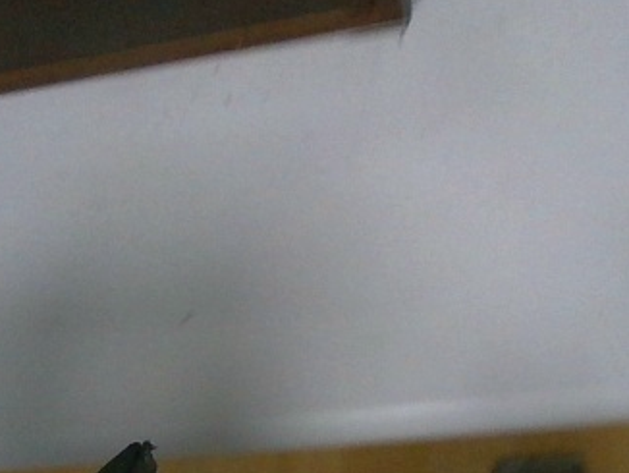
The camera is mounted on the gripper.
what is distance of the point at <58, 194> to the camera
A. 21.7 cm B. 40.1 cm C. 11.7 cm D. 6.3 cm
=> B. 40.1 cm
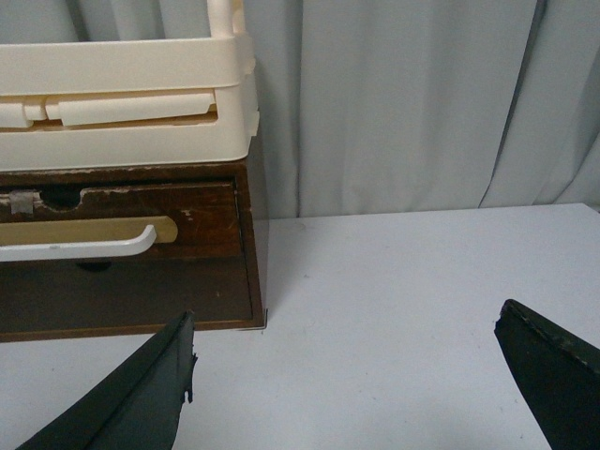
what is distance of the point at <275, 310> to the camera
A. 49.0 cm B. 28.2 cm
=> A. 49.0 cm
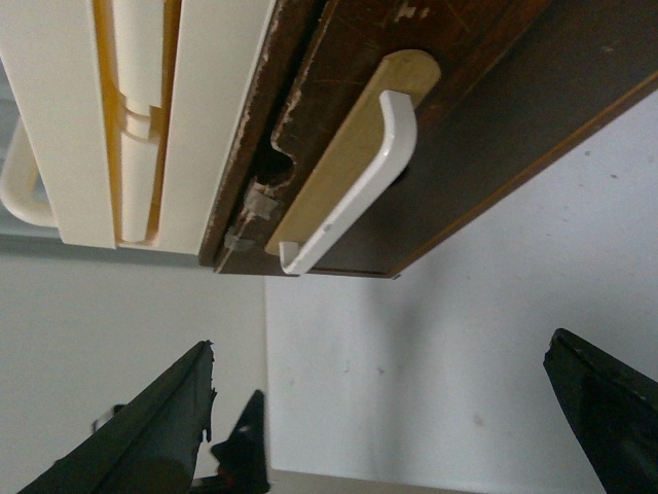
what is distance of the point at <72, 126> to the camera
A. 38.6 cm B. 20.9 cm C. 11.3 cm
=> B. 20.9 cm
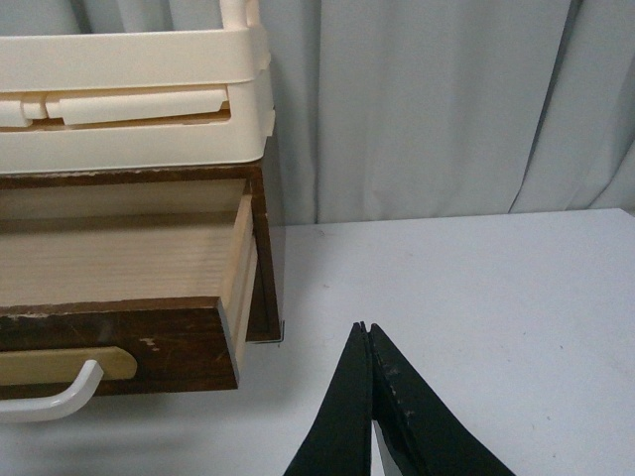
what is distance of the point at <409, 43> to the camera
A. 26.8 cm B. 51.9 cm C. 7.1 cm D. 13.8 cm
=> B. 51.9 cm
